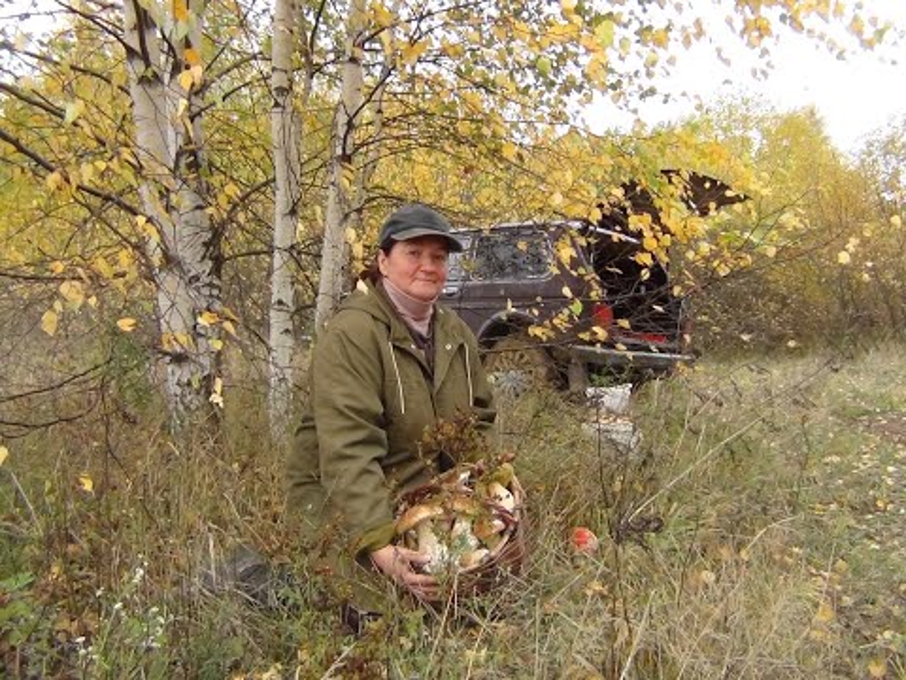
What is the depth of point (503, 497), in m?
2.438
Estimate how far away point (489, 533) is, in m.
2.334
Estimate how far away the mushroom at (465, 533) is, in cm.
224.6
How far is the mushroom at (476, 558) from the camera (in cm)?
233.8
